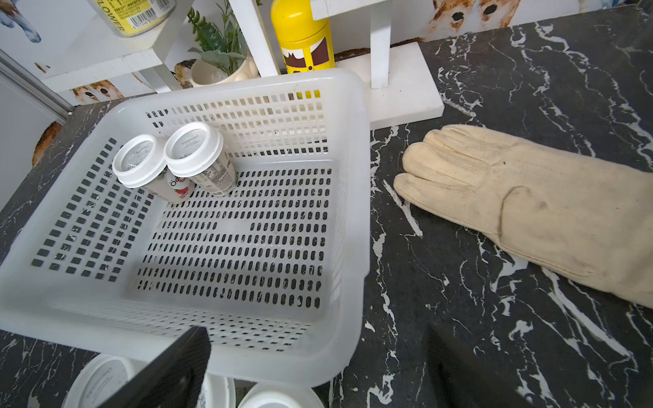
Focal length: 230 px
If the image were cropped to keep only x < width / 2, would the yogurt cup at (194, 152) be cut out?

no

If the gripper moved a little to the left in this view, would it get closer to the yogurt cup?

yes

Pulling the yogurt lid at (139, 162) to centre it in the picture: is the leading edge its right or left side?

right

